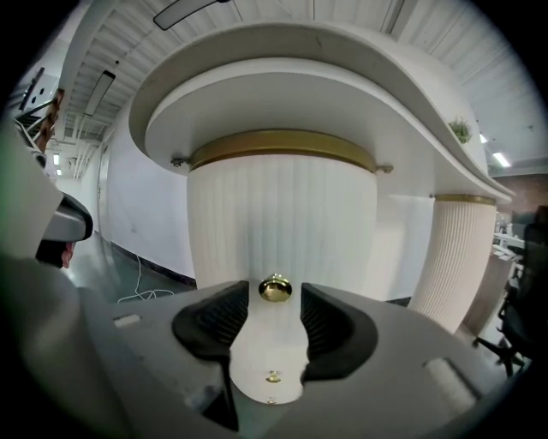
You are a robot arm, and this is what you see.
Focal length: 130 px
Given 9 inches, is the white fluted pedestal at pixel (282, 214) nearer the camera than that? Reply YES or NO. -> YES
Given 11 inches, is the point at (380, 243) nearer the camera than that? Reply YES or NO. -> NO
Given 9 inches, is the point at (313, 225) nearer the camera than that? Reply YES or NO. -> YES
